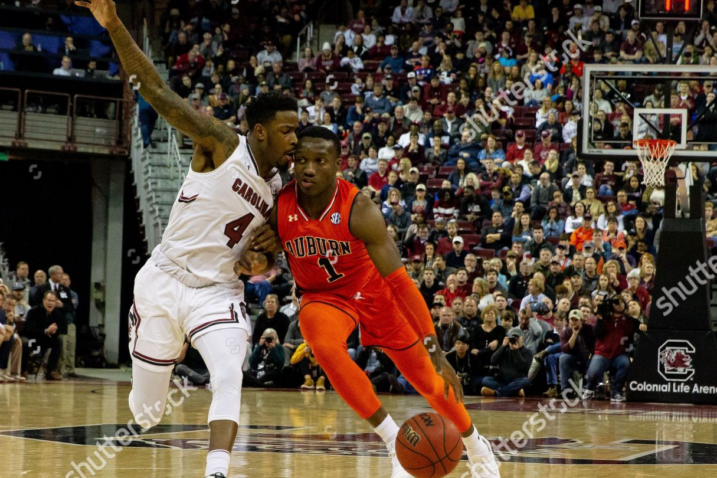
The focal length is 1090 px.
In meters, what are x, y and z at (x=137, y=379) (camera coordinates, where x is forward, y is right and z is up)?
(5.09, -1.03, -0.66)

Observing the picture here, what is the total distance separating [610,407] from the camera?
1257 centimetres

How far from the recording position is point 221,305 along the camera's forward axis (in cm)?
509

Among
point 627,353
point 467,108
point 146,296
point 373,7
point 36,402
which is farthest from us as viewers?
point 373,7

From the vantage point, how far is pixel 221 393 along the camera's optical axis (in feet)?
16.0

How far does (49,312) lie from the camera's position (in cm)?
1662

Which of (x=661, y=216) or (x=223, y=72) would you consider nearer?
(x=661, y=216)

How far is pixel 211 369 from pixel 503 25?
1849 centimetres

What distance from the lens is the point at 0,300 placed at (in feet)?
52.3

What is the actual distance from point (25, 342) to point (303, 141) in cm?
1247

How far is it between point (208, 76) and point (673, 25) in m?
11.1

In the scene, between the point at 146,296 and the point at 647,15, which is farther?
the point at 647,15

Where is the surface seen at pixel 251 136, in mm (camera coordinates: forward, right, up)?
(5357, -523, 501)

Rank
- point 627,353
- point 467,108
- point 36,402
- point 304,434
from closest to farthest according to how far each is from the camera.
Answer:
point 304,434
point 36,402
point 627,353
point 467,108

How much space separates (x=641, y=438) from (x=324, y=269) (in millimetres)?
4129

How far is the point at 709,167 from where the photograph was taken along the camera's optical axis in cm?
1718

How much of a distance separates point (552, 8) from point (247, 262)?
1812 centimetres

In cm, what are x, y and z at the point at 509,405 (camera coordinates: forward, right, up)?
(1262, 174, -192)

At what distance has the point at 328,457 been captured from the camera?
6.92 metres

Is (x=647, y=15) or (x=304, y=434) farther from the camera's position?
(x=647, y=15)

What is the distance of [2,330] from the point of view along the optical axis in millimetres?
15679

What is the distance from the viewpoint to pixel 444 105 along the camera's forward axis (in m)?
20.3

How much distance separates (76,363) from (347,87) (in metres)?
7.56
